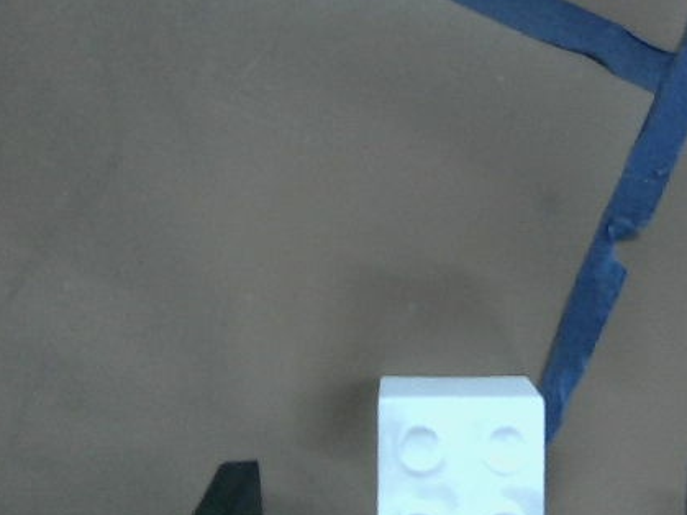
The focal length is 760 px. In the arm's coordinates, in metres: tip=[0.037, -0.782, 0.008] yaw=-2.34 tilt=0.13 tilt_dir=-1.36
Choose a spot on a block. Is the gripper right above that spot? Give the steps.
Block: at (461, 438)
Where the gripper would land: (471, 482)
Gap right in the picture ≈ -0.004 m
Gap up in the picture ≈ 0.014 m
Picture right, in the arm's axes = (cos(yaw), sin(yaw)) = (cos(-2.34), sin(-2.34)) = (-0.696, -0.718)
Picture up, in the arm's axes = (-sin(yaw), cos(yaw)) = (0.718, -0.696)
Move = gap right × picture right + gap up × picture up = -0.004 × (-0.696, -0.718) + 0.014 × (0.718, -0.696) = (0.013, -0.007) m
New position = tip + move = (0.037, -0.782) + (0.013, -0.007) = (0.050, -0.789) m
Distance to move = √(0.013² + (-0.007)²) = 0.015 m
Lined up (within 0.02 m)? 0.015 < 0.02, so yes
